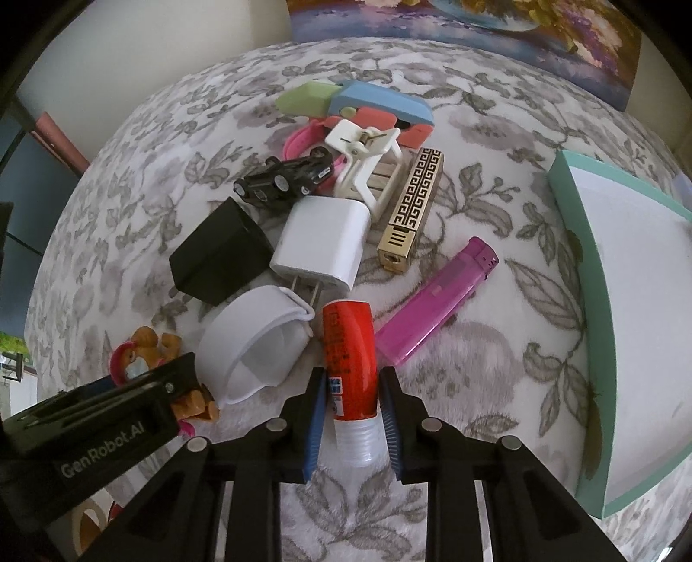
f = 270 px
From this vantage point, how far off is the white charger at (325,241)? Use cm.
About 12.2 cm.
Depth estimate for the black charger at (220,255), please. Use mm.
I'd estimate 118 mm.
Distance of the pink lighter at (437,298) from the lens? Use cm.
Estimated at 12.3 cm.
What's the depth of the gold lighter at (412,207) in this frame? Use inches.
Estimated at 5.0 in.
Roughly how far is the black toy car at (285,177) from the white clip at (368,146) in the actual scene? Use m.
Just about 0.045 m.
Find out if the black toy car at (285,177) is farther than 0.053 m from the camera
Yes
